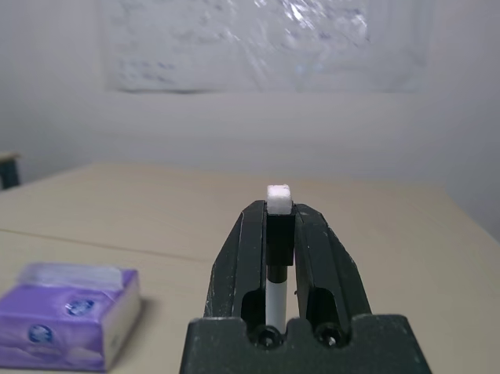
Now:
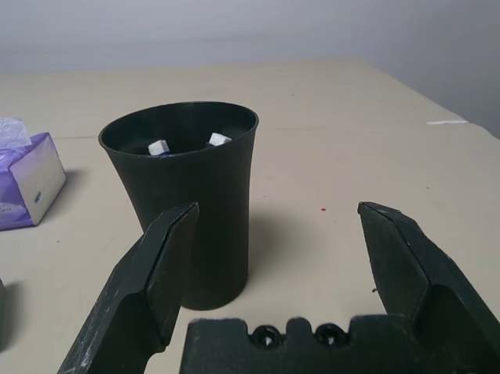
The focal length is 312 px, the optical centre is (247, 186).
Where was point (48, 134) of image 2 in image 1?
[135, 271]
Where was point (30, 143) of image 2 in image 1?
[120, 287]
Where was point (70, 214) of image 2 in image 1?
[138, 363]
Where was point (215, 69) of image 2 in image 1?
[289, 178]
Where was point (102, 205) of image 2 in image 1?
[169, 359]
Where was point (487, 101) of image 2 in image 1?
out of view
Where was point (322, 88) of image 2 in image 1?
[399, 223]
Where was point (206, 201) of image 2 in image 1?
out of view
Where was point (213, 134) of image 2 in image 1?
hidden
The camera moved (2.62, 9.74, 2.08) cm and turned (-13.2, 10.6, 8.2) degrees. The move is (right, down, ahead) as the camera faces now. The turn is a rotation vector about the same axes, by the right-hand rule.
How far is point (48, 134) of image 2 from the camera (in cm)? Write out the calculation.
Match in image 1: (135, 271)
Lens distortion: small
Without the rotation = (135, 271) rotated by (13.2, -10.6, -8.2) degrees = (80, 221)
Parallax in y = 221 - 134 = 87 px
Pixels from centre = 221 - 186 = 35 px
Depth = (focal length · move down - pixels from centre · move ahead) / parallax = (312 · 9.74 - 35 · 2.08) / 87 = (3038.88 - 72.8) / 87 = 2966.08 / 87 = 34.1 cm
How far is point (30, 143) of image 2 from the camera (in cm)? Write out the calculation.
Match in image 1: (120, 287)
Lens distortion: small
Without the rotation = (120, 287) rotated by (13.2, -10.6, -8.2) degrees = (68, 239)
Parallax in y = 239 - 143 = 96 px
Pixels from centre = 239 - 186 = 53 px
Depth = (focal length · move down - pixels from centre · move ahead) / parallax = (312 · 9.74 - 53 · 2.08) / 96 = (3038.88 - 110.24) / 96 = 2928.64 / 96 = 30.5 cm
